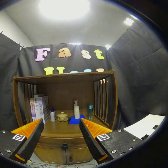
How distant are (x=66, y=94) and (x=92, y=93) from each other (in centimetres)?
24.7

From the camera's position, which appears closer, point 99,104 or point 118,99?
point 99,104

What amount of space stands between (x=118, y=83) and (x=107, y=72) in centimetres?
99.3

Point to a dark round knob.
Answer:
(64, 146)

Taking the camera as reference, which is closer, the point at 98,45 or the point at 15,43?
the point at 15,43

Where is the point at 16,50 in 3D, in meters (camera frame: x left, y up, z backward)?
(1.129, 0.752, -0.839)

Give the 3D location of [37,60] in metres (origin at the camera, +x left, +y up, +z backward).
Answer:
(0.729, 0.471, -1.040)

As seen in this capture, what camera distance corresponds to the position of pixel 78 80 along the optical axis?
0.567 m

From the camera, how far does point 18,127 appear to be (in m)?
0.564

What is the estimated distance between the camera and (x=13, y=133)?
41 millimetres

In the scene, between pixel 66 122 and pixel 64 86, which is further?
pixel 64 86

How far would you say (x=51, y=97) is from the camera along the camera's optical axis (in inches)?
24.98

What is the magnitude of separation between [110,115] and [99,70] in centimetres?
98.4

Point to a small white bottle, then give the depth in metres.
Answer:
[53, 115], 0.504 metres

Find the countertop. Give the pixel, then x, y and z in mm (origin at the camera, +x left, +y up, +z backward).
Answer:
(59, 129), at (135, -341, -394)

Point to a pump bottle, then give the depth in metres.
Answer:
(76, 110), 0.586 metres

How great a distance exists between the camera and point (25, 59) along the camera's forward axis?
3.114 feet

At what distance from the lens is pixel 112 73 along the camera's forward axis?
1.296 ft

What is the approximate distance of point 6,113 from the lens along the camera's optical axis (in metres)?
0.481

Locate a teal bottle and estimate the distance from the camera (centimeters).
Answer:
(90,111), 60.7 centimeters

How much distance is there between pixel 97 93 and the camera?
0.687m

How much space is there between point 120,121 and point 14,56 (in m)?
2.261

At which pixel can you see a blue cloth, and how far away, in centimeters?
(75, 120), 52.7 centimeters
